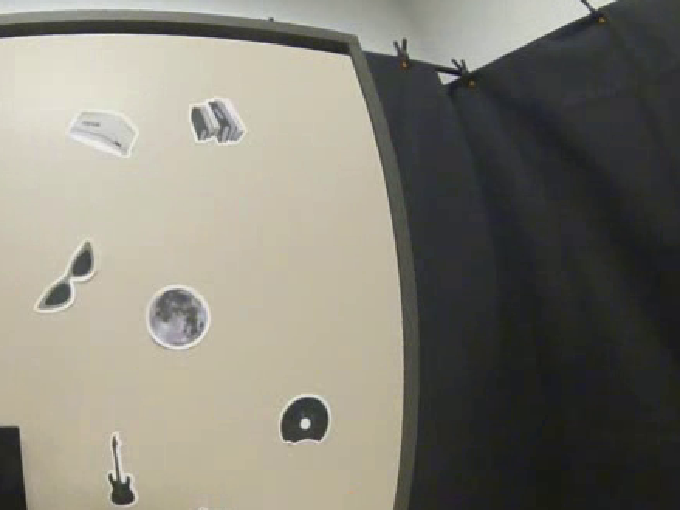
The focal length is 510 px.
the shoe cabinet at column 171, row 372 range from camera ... 30.8 cm
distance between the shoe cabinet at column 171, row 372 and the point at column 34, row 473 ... 12.0 cm
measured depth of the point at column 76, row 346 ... 28.0 cm
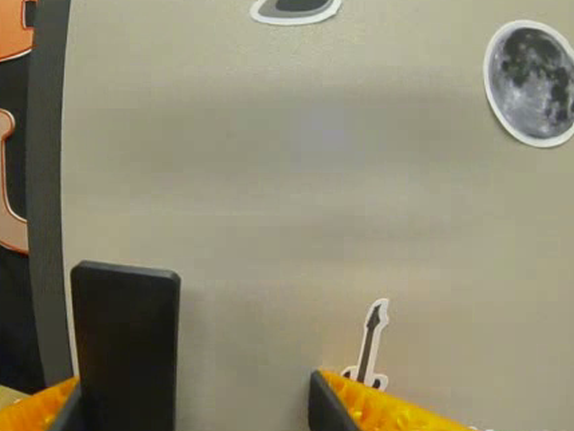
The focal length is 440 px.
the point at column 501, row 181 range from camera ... 14.5 cm
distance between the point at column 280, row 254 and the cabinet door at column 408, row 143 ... 6.0 cm
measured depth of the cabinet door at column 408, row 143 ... 14.2 cm
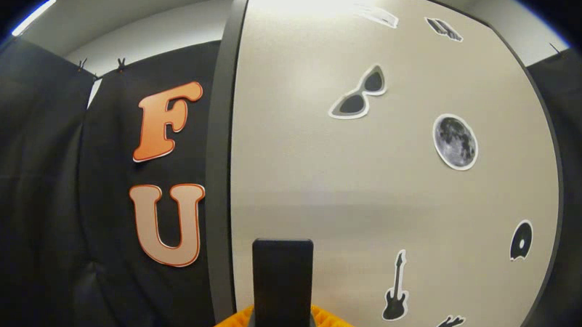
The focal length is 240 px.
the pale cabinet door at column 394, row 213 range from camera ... 15.2 cm
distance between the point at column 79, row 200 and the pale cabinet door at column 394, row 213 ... 113.1 cm
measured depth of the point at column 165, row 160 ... 76.6 cm
